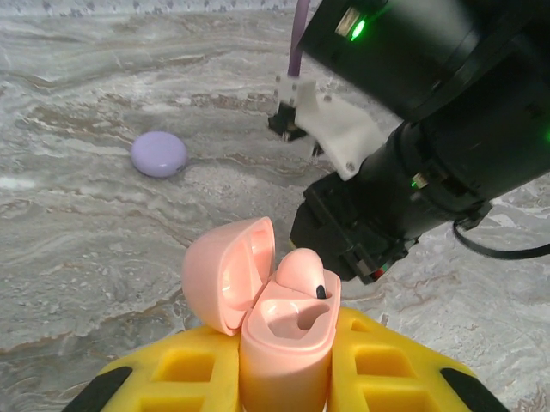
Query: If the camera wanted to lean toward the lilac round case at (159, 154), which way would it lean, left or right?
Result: left
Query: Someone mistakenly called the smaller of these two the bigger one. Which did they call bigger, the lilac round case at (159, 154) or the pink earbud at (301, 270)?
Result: the pink earbud
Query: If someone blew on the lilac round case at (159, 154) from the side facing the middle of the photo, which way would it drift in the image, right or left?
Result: left
